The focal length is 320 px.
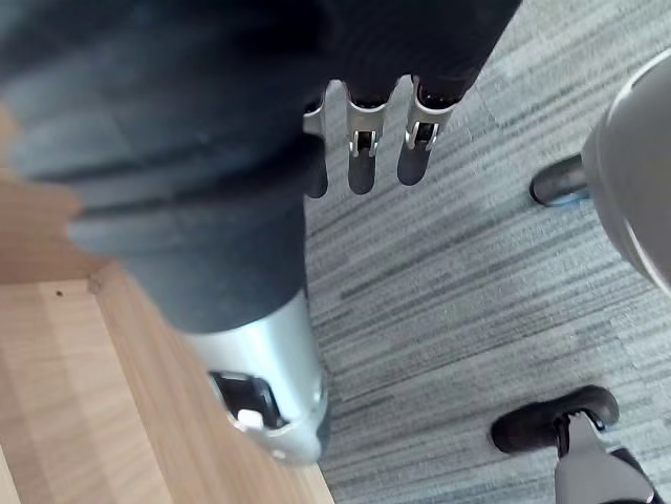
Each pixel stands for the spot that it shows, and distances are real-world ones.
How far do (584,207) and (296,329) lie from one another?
0.582m

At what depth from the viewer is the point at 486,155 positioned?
52.1cm

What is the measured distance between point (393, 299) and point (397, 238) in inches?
4.44

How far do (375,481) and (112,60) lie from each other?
2.448ft

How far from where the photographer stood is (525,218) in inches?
19.95

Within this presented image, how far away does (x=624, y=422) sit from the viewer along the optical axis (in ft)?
1.552

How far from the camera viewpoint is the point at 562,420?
1.505ft

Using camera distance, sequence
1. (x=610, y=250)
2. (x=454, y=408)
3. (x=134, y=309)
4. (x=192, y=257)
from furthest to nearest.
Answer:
(x=134, y=309) → (x=454, y=408) → (x=610, y=250) → (x=192, y=257)

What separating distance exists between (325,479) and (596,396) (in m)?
0.513

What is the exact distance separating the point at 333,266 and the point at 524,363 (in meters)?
0.364

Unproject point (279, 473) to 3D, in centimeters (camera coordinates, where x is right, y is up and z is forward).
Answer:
(-9.2, -41.0, 62.5)

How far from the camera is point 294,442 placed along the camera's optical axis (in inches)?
3.32

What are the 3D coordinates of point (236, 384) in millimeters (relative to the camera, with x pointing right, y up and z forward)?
(-19, -26, 69)

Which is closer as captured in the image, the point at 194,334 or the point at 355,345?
the point at 194,334

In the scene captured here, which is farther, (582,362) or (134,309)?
(134,309)

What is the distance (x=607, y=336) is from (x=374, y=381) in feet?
1.237

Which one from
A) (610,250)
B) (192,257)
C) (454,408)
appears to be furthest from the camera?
(454,408)

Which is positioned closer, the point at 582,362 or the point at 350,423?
the point at 582,362

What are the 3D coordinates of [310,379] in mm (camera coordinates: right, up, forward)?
(-4, -27, 75)

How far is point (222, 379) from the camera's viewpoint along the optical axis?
0.068m

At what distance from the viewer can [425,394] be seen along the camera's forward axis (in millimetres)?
577

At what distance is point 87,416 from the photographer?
2.105 feet

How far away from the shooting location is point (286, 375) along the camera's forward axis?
70 millimetres
